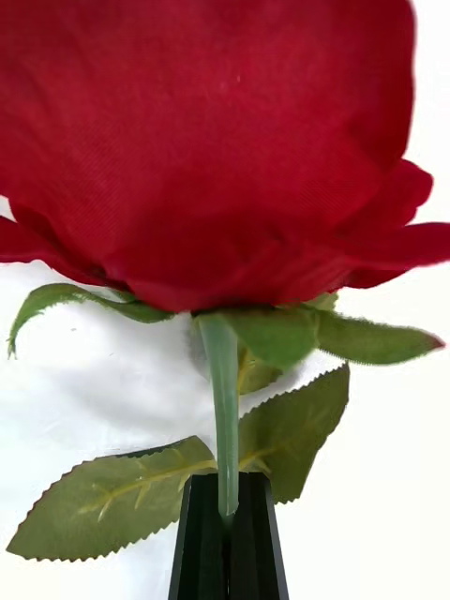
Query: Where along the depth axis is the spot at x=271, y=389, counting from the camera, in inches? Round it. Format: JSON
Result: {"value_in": 5}
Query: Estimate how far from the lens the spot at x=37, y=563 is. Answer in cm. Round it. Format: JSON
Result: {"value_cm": 14}
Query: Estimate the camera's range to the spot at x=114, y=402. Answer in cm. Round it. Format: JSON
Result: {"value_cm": 13}
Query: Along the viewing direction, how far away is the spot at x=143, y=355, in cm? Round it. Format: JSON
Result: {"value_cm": 12}
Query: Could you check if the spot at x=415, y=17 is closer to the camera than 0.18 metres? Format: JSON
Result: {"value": true}
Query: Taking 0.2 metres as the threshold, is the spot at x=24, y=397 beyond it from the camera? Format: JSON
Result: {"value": false}
